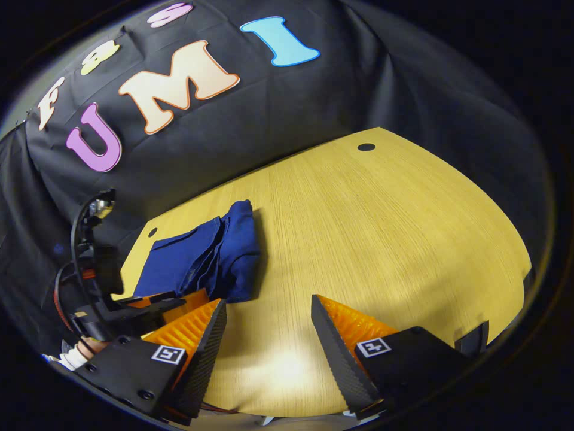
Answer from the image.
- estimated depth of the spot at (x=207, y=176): 69.3 centimeters
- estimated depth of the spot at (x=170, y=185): 68.0 centimeters
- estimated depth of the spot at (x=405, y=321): 18.1 centimeters
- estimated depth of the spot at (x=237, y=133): 59.8 centimeters
